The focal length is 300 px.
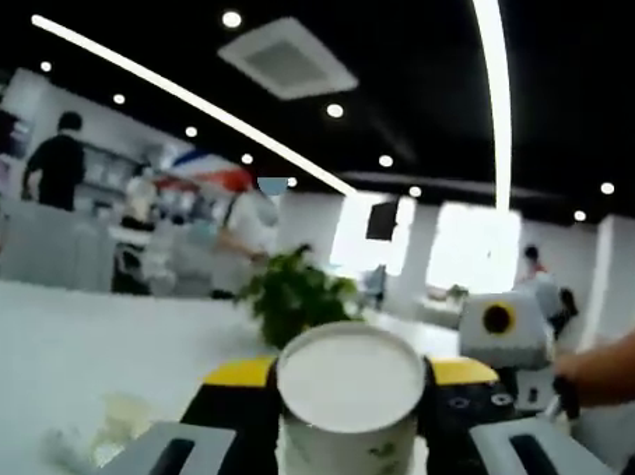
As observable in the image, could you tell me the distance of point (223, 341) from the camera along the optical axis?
0.856m

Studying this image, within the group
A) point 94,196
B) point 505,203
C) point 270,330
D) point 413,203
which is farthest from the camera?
point 413,203

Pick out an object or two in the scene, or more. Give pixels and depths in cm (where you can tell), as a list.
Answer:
- white bench [31, 363]
- paper cup [350, 415]: 7.8 cm

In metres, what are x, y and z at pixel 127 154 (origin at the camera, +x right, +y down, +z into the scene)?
(-3.085, -1.304, 3.970)

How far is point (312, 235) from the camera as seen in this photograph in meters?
5.836

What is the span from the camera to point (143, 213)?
3.693 metres

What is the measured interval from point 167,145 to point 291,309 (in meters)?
4.837

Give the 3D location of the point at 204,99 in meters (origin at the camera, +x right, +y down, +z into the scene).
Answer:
(-1.435, -1.696, 3.254)

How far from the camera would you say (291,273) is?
829mm

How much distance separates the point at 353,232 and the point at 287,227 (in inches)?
55.00

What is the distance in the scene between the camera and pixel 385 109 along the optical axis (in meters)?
3.096

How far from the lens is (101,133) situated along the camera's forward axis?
3.559 m

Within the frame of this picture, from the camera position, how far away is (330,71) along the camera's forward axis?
2.127 metres

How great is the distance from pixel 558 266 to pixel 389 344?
5209mm

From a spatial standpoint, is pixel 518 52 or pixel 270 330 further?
pixel 518 52

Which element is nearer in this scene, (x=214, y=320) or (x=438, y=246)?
(x=214, y=320)

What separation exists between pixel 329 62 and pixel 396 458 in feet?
7.868

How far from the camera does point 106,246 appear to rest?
3.102ft
